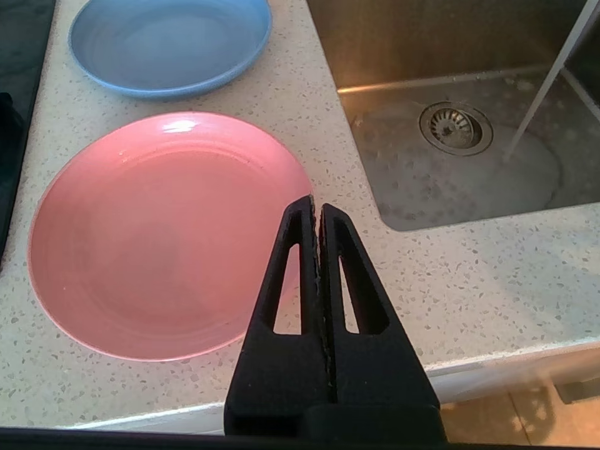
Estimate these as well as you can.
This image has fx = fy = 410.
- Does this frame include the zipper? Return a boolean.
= False
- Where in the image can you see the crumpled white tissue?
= No crumpled white tissue in this image.
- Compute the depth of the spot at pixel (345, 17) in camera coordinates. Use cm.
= 60
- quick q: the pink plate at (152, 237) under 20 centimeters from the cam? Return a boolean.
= False
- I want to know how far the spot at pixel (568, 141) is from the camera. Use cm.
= 68
